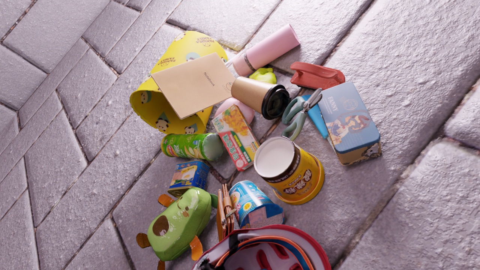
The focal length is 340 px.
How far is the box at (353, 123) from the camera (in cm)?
70.7
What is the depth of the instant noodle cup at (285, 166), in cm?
70.9
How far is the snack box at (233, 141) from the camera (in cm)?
86.3
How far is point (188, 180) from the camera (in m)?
0.89
